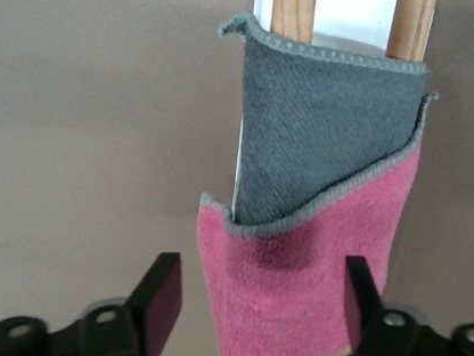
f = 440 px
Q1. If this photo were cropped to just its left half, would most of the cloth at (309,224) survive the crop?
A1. no

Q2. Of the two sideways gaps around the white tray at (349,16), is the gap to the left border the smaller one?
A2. no

